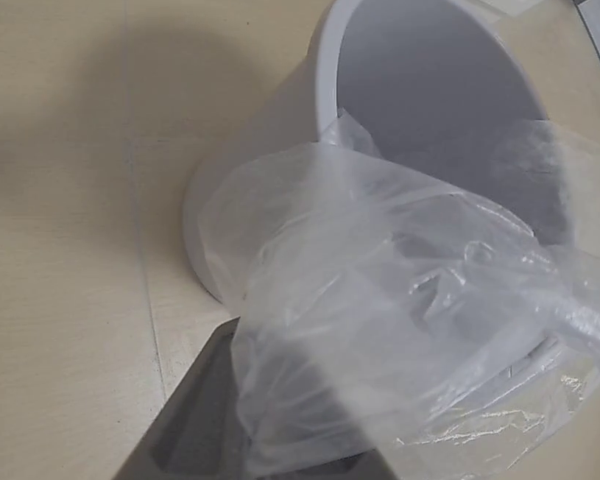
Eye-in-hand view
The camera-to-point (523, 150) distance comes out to 24.9 centimetres.
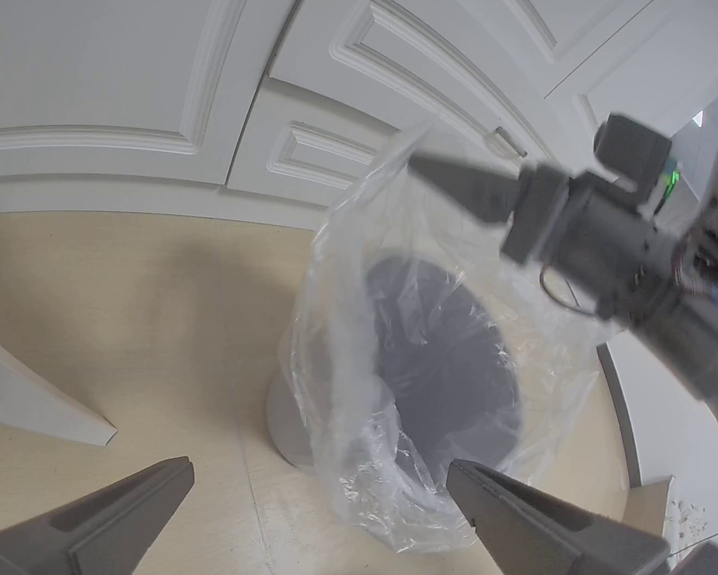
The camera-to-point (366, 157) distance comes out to 43.5 centimetres.
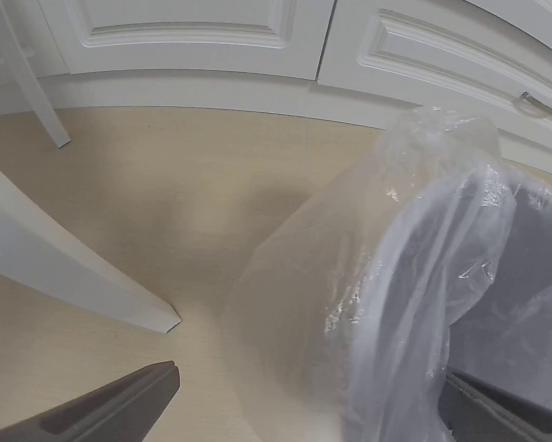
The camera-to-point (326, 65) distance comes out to 35.7 centimetres.
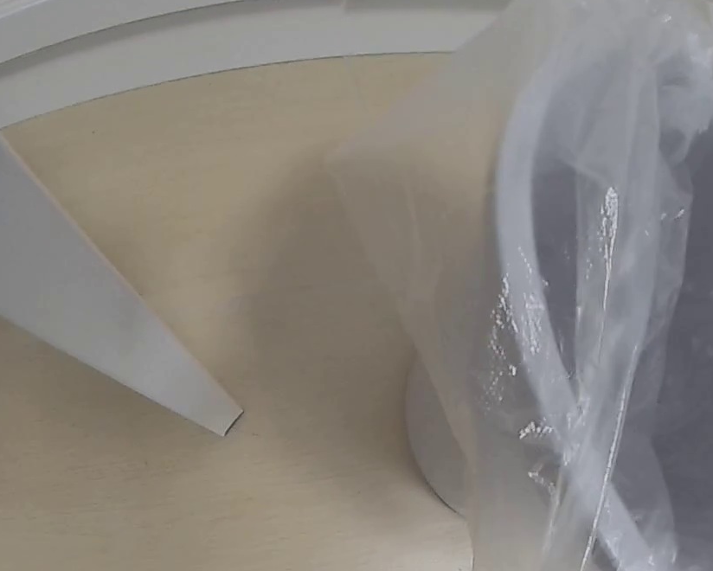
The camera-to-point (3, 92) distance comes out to 36.6 centimetres.
